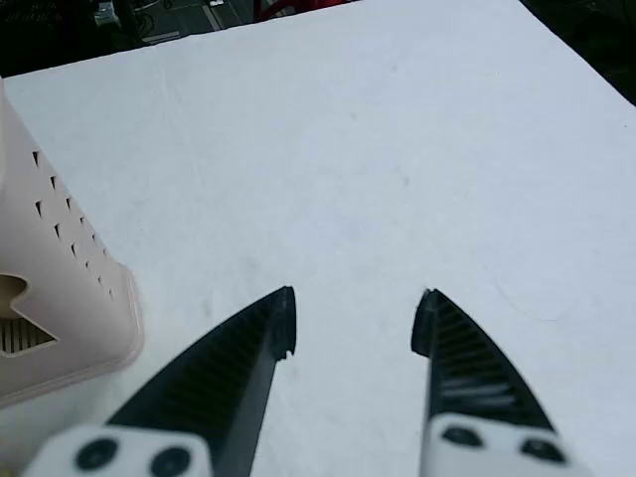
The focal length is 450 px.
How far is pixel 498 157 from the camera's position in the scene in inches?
14.35

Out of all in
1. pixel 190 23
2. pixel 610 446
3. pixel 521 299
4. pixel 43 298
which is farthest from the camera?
pixel 190 23

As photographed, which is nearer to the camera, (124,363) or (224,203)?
(124,363)

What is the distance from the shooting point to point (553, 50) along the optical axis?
43.8cm

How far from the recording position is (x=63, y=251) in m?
0.18

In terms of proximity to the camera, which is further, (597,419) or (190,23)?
(190,23)

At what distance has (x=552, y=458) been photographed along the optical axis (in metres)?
0.07

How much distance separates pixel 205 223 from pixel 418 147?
7.07 inches

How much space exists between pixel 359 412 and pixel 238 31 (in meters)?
0.35

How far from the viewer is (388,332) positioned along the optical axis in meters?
0.28

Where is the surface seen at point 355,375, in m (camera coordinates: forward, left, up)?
(0.270, -0.017, -0.082)

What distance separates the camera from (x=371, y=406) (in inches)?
10.29

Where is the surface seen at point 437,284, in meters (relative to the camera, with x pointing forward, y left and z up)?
(0.304, -0.075, -0.031)

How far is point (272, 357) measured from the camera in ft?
0.39

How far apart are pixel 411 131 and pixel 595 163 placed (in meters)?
0.15

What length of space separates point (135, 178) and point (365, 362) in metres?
0.21

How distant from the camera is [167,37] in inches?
57.52

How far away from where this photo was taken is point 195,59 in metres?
0.40

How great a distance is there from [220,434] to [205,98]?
347 millimetres

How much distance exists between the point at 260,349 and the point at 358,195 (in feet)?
0.79

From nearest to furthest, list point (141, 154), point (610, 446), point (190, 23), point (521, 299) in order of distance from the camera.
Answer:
point (610, 446), point (521, 299), point (141, 154), point (190, 23)

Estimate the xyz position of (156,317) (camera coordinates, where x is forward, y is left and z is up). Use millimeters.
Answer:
(282, 107, -49)

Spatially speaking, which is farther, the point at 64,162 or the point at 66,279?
the point at 64,162
